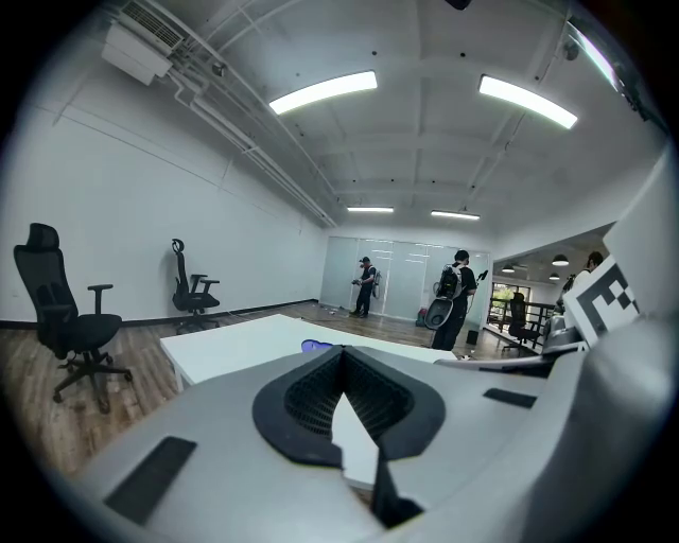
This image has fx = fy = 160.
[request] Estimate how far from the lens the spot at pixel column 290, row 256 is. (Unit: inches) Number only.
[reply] 152.6
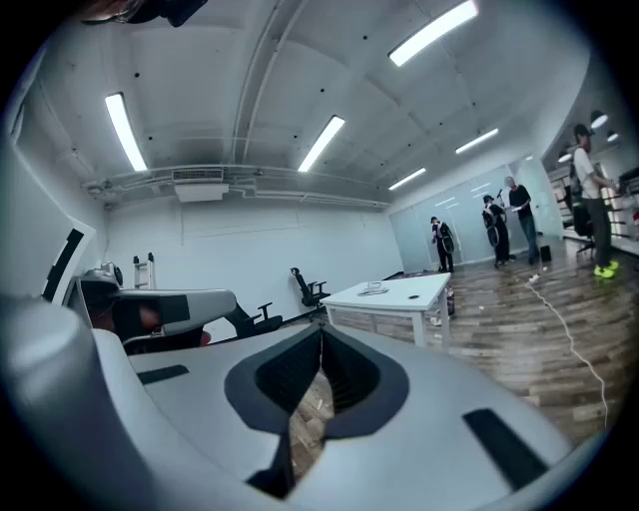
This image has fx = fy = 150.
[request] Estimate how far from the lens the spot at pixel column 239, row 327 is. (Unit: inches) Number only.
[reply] 62.9
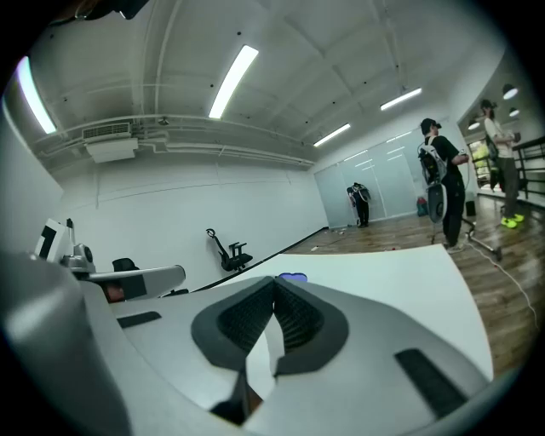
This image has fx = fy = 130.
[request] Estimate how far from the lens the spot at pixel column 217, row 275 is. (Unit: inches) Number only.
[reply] 91.8
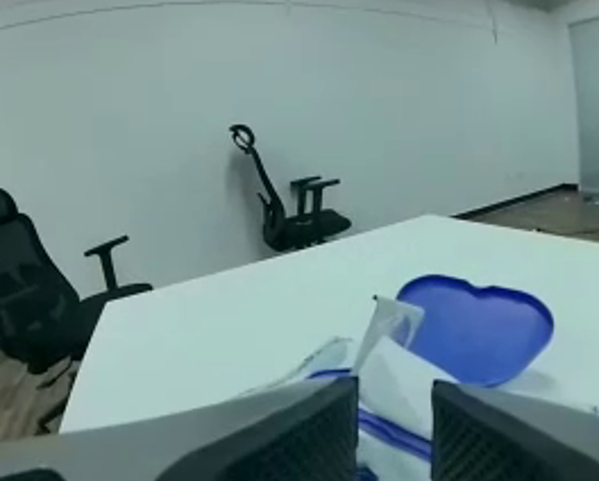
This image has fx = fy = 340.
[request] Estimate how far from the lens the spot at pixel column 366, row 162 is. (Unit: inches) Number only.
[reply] 108.6
